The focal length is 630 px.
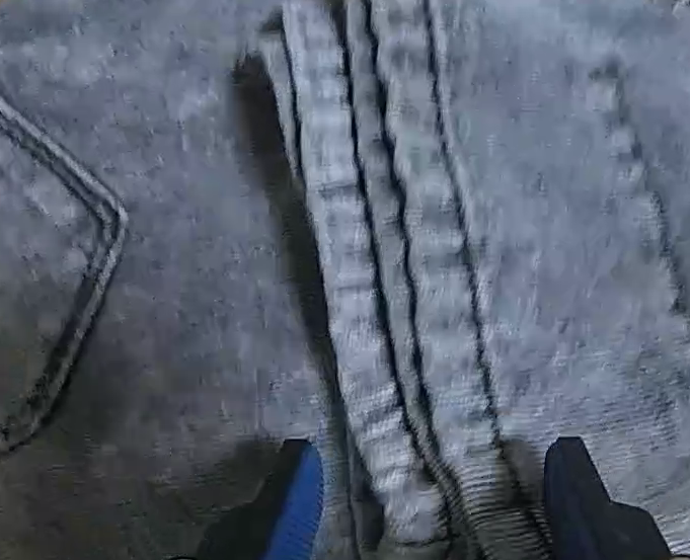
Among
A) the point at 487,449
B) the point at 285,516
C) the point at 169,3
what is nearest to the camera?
the point at 285,516

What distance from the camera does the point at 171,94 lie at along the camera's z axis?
161 millimetres

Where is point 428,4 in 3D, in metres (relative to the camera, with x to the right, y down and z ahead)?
(0.019, -0.070, 0.146)

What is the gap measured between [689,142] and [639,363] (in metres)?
0.067

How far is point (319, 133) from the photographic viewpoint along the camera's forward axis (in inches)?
5.51

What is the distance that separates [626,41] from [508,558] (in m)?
0.149

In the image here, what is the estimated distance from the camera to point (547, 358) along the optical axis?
12.9 cm

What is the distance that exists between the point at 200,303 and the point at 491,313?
67 mm

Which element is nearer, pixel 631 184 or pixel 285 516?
pixel 285 516

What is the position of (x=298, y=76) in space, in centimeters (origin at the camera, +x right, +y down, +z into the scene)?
(-1.2, -4.8, 14.2)

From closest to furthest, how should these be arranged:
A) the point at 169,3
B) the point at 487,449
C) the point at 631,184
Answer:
1. the point at 487,449
2. the point at 631,184
3. the point at 169,3

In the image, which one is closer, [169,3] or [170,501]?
[170,501]

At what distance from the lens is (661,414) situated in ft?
0.414

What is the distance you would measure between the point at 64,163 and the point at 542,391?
133 mm

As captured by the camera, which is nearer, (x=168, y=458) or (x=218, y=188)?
(x=168, y=458)

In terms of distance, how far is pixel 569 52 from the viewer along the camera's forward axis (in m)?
0.156

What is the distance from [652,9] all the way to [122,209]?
0.572 ft

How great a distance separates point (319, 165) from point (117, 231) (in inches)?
2.15

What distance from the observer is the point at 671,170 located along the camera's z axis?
0.146 m

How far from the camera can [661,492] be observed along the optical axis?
0.392 ft

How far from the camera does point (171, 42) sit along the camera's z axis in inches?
6.48

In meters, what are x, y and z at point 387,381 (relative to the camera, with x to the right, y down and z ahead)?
(0.009, 0.021, 0.130)

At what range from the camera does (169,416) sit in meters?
0.134
